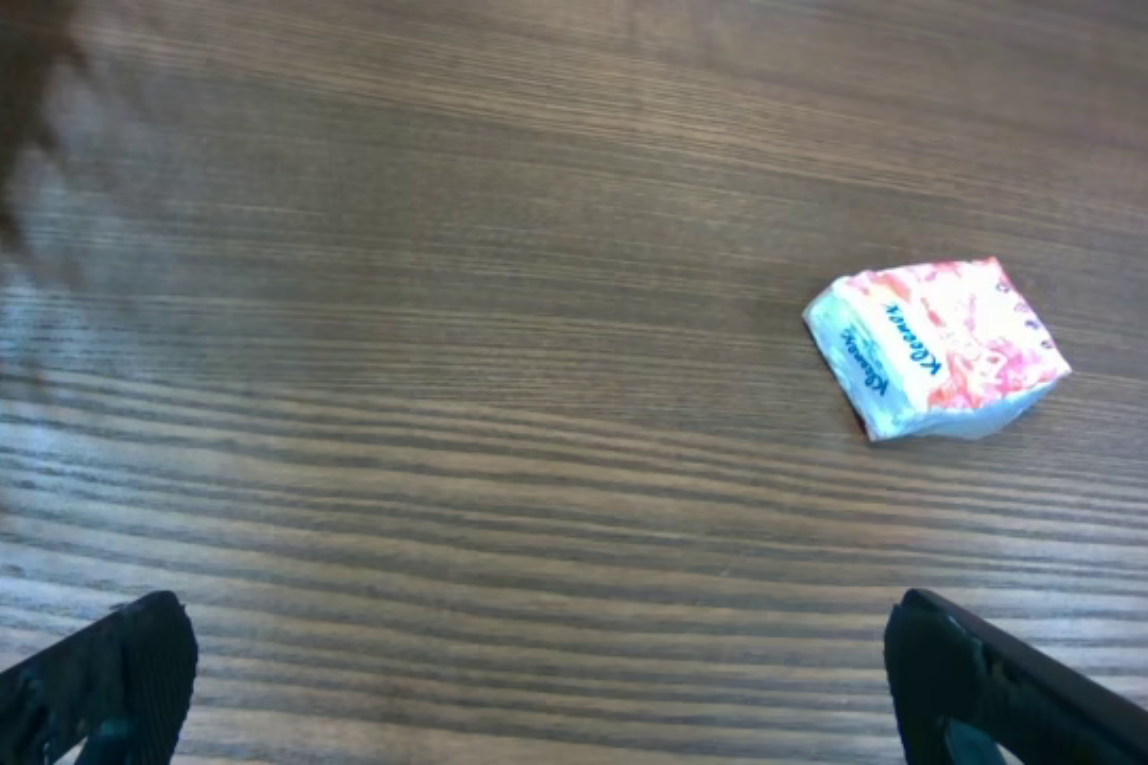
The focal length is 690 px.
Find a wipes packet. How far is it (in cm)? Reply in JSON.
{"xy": [936, 343], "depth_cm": 22.6}
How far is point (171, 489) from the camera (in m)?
0.188
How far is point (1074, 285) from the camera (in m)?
0.297
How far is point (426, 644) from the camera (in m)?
0.186
